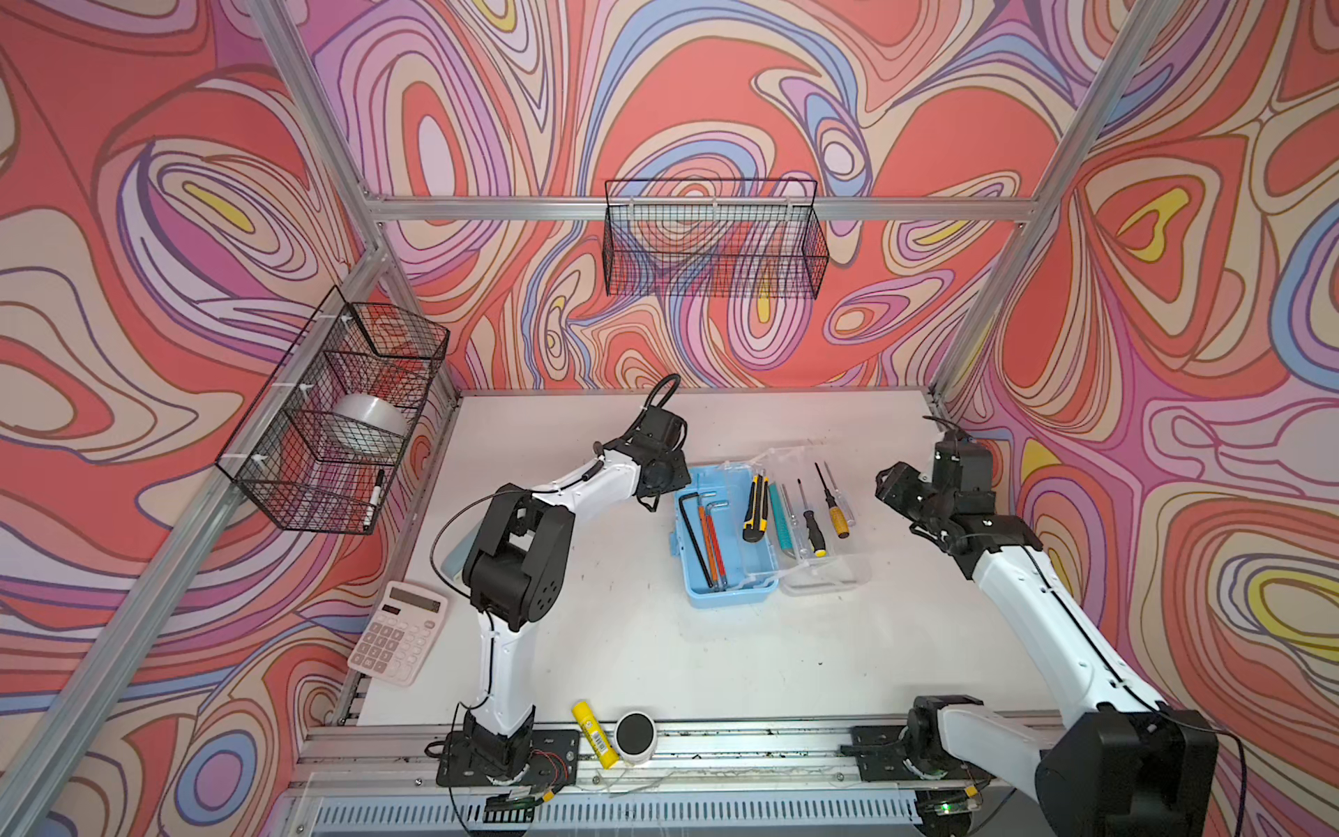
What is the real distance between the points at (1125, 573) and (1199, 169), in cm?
55.4
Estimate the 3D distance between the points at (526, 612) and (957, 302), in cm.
107.3
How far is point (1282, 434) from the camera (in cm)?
56.4
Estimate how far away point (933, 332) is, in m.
1.162
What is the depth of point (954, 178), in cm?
91.8
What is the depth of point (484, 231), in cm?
97.1
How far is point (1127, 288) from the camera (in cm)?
75.7
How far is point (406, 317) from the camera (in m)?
0.848
